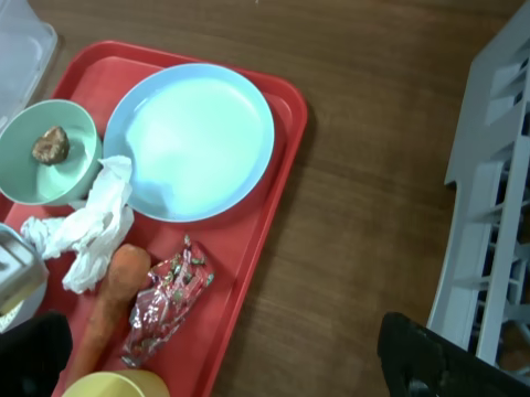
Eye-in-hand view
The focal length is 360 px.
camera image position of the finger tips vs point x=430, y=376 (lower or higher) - higher
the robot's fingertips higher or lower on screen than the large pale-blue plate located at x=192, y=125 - lower
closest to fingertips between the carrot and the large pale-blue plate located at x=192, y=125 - the carrot
